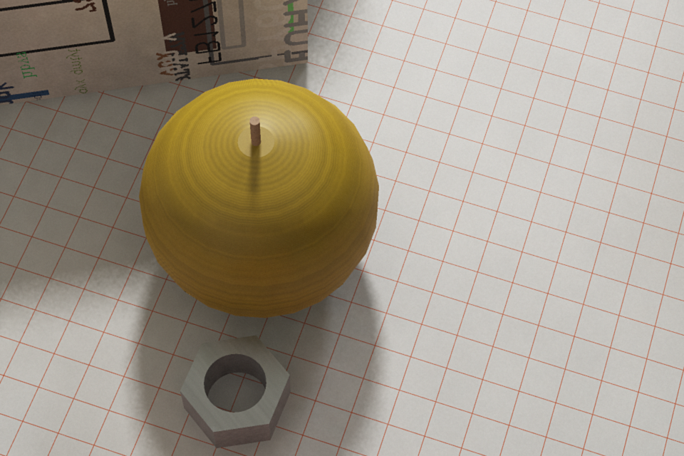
Say whether the point at (x=630, y=38) is located less than 30 centimetres from the camera that shot this. Answer yes or no.
No.
The nut @ (x=225, y=363) is less than 20 centimetres from camera, true? Answer yes or no.
No.
how far away is the nut @ (x=225, y=363) from the point at (x=28, y=164)
[cm]
9.2
Tell me the distance from the viewpoint to the point at (x=142, y=249). [cm]
41.1
Give me the depth of the point at (x=28, y=164). [cm]
42.3
The point at (x=545, y=112) is how far from the point at (x=23, y=27), in cm?
15.8
